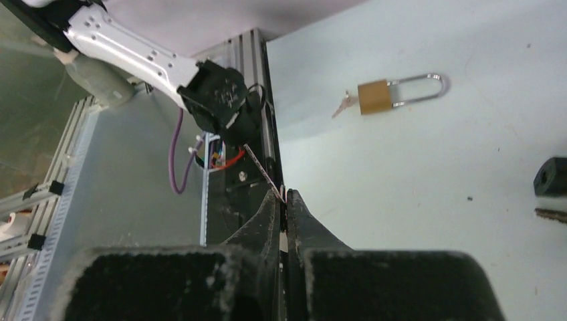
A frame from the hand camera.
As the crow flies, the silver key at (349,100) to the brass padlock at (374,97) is 4 cm.
